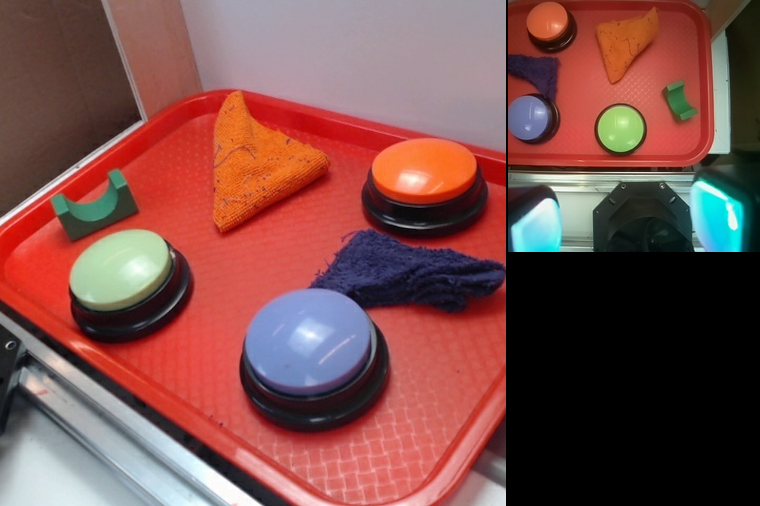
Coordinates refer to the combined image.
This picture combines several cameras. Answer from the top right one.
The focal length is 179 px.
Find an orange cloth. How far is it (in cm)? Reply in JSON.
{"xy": [623, 42], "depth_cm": 28.3}
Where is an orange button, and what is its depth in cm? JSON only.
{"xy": [550, 23], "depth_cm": 27.8}
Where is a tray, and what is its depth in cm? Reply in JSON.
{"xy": [689, 153], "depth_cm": 30.0}
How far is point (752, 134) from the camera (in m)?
0.304
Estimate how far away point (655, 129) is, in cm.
30.1
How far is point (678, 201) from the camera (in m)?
0.269
